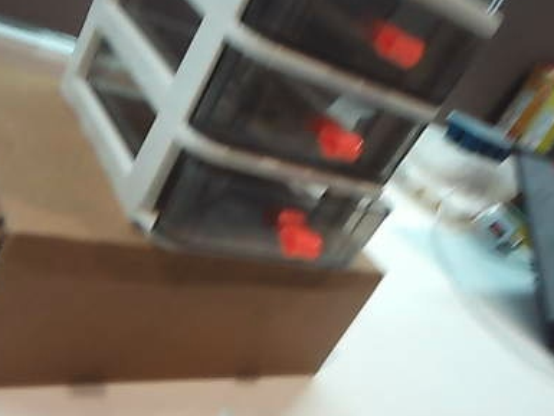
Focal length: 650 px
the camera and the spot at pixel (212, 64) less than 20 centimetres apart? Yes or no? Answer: No
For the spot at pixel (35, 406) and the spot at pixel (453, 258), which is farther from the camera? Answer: The spot at pixel (453, 258) sits farther back.
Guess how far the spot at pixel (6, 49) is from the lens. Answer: Looks like 65 centimetres.
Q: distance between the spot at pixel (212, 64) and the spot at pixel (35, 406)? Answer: Approximately 18 centimetres.
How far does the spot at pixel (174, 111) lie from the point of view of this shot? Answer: The depth is 29 centimetres.
